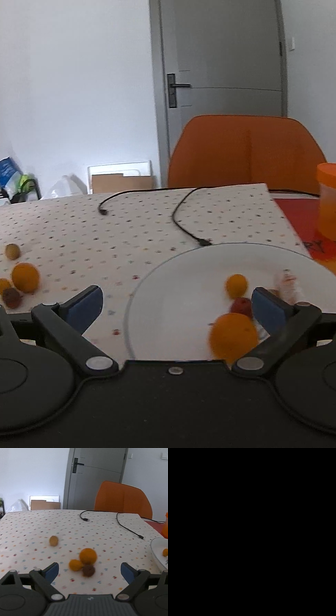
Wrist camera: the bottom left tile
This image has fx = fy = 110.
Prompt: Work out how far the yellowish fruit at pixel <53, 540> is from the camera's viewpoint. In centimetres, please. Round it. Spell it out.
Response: Twenty-eight centimetres

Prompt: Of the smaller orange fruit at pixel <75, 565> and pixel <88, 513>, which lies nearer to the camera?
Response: The smaller orange fruit at pixel <75, 565>

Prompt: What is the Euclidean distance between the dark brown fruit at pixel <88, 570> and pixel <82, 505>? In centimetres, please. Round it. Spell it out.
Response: One hundred fifty-seven centimetres

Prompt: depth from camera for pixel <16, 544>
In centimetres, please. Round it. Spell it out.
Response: Twenty-six centimetres

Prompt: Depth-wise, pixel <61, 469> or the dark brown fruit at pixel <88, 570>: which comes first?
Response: The dark brown fruit at pixel <88, 570>

